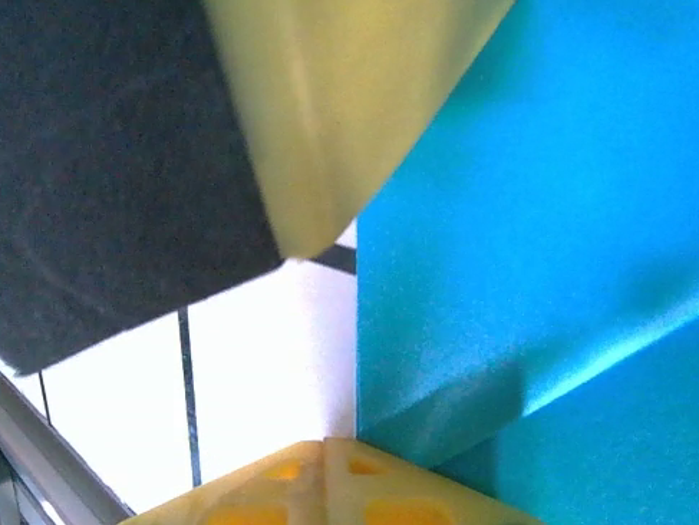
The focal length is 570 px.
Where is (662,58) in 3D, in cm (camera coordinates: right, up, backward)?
(2.7, 1.8, -5.1)

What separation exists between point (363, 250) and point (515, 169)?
2.5cm

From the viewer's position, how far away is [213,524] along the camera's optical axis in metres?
0.069

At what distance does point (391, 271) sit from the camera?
78 mm

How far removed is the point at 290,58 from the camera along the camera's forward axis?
0.033 meters

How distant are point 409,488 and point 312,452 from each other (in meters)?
0.017

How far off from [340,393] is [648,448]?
0.043m

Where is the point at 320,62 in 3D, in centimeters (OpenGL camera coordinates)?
(-0.2, 1.2, -3.4)

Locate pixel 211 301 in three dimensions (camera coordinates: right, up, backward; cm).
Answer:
(-2.7, -0.8, -10.9)

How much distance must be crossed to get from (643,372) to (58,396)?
0.613 feet

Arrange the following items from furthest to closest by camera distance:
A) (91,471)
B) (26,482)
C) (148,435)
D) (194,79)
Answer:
1. (26,482)
2. (91,471)
3. (148,435)
4. (194,79)

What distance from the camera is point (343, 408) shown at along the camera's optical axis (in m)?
0.090

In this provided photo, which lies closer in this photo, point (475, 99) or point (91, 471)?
point (475, 99)

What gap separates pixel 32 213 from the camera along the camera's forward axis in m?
0.035

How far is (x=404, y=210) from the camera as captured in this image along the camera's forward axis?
7.4 centimetres

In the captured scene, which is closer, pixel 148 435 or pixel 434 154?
pixel 434 154

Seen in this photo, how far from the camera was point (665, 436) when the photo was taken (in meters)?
0.061

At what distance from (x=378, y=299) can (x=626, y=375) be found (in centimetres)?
3.2

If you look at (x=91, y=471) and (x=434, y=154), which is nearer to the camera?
(x=434, y=154)

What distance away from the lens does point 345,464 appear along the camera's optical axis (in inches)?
3.18

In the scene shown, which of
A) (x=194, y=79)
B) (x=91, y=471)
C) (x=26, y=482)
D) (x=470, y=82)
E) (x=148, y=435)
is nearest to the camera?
(x=194, y=79)

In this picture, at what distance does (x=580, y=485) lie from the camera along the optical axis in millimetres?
69

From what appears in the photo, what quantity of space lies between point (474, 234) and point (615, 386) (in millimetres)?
23
